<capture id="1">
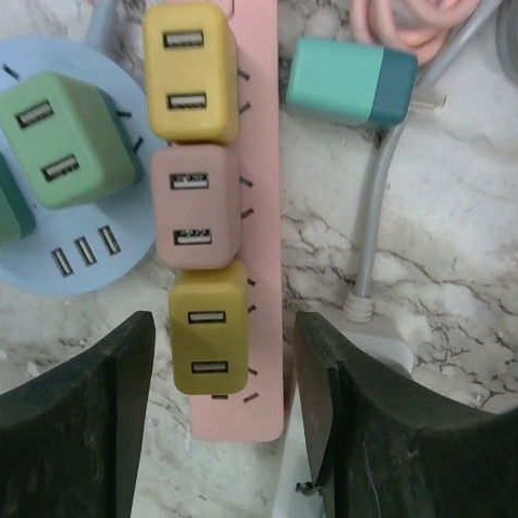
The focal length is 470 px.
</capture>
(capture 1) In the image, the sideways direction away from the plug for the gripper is right.
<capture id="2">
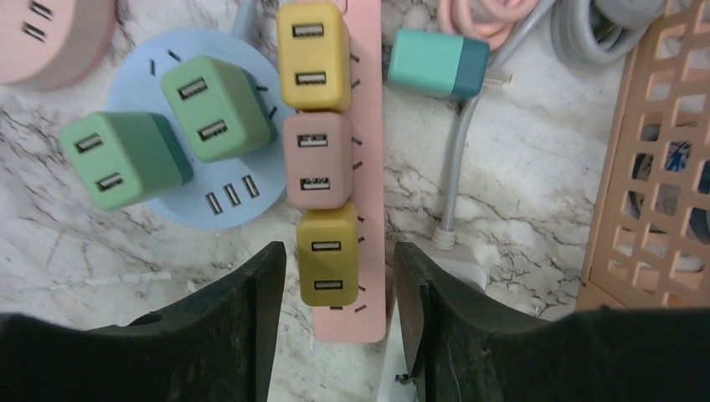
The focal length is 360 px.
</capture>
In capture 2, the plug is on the left.
